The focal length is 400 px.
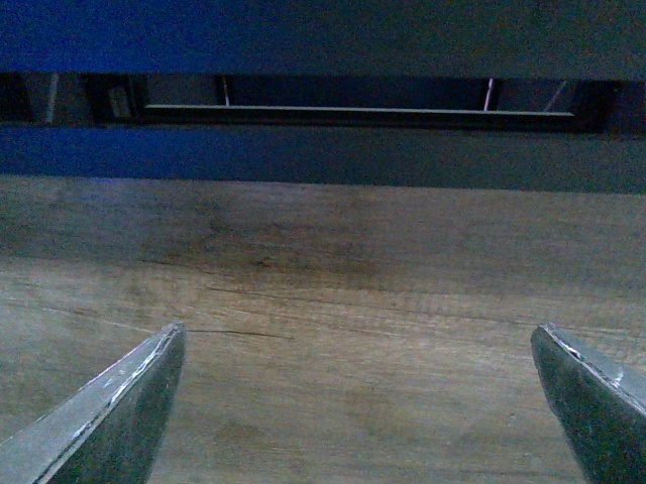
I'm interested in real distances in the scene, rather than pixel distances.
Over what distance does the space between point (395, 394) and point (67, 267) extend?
0.247 metres

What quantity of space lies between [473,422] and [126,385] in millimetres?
297

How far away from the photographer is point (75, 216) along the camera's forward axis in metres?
0.252

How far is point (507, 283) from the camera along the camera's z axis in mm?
247

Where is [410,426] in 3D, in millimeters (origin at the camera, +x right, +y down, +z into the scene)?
(68, 140, 312)

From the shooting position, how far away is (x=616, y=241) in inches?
9.16

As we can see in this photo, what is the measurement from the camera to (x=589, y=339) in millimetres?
262

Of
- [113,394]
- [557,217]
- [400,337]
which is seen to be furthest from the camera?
[400,337]

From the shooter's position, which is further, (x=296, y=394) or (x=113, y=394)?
(x=296, y=394)

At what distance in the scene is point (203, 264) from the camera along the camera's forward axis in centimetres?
25.8

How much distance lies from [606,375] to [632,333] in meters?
0.235

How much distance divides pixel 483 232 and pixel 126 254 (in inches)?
8.80

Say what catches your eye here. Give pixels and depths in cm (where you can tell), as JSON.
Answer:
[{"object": "dark rail", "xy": [323, 151]}, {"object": "wood-grain panel", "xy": [344, 303], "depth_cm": 26.2}]

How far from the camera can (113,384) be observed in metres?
0.074

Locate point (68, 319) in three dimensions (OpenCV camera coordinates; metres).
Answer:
(-0.183, 0.052, 0.285)

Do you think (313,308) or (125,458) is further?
(313,308)

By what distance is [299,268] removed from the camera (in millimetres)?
254

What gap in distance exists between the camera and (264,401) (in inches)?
12.22
